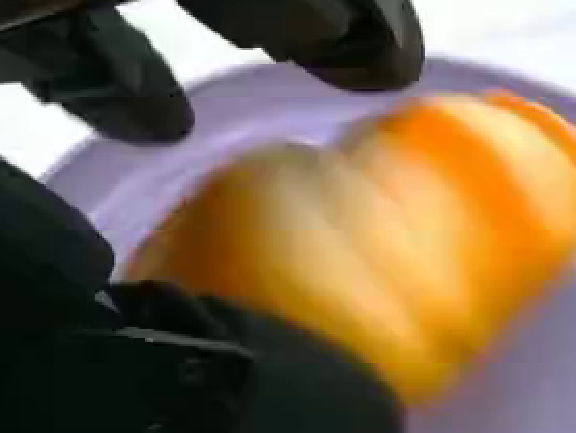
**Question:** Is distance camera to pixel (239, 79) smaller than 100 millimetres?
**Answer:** No.

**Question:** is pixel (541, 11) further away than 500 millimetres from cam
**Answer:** No.

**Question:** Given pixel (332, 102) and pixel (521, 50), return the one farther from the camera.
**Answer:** pixel (521, 50)

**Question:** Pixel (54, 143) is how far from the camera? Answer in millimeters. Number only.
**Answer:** 286

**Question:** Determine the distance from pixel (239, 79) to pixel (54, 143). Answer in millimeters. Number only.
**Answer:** 75

